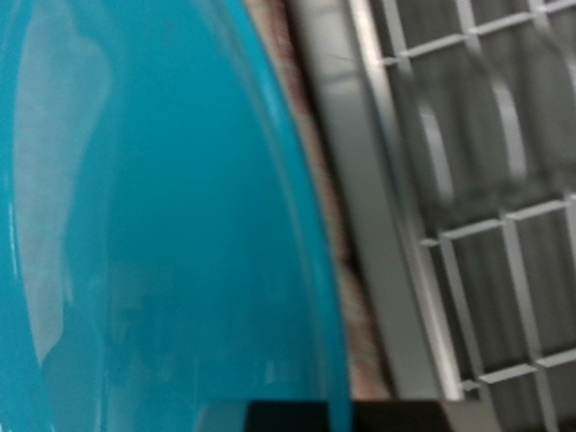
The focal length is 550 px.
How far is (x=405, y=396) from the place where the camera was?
0.216 m

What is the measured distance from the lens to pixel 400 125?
277 mm

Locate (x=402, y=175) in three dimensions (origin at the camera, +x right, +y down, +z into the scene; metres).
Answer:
(0.037, -0.014, 0.196)

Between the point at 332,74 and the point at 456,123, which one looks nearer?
the point at 332,74

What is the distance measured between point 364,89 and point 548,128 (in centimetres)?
13.3

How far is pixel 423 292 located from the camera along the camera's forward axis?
0.675 ft

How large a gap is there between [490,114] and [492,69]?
0.071 ft

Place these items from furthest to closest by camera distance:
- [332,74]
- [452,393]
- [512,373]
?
1. [512,373]
2. [452,393]
3. [332,74]

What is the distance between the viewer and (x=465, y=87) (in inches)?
10.69

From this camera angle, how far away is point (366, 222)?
0.655 ft

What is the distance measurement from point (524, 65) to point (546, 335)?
0.142m

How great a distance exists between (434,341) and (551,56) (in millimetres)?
154

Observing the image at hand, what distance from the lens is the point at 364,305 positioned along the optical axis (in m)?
0.237

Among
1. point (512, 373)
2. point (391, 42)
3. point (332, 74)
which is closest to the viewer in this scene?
point (332, 74)

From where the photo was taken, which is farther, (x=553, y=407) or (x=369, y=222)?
(x=553, y=407)

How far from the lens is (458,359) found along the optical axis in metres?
0.298

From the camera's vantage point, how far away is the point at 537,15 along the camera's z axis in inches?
10.37

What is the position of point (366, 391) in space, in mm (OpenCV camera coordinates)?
(30, 76, 237)

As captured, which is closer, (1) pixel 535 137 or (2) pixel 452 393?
(2) pixel 452 393

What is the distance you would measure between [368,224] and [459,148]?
4.04 inches

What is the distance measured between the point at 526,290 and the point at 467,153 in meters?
0.081

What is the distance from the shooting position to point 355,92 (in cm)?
18.9

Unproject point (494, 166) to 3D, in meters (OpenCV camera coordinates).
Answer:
(0.099, -0.025, 0.280)
